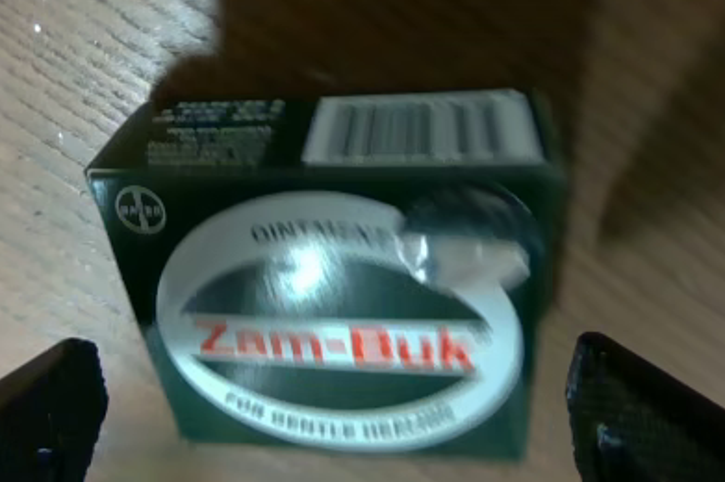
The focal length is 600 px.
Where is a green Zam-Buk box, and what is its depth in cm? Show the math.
Location: (334, 225)
Opposite edges: (121, 274), (551, 274)
Apparent span = 551 − 121 = 430 px
True span ≈ 6.2 cm
Distance = focal length × true span / apparent span = 600 × 6.2 / 430 = 8.7 cm
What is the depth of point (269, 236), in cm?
8.3
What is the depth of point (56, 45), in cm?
10.2
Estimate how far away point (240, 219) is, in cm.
8.3
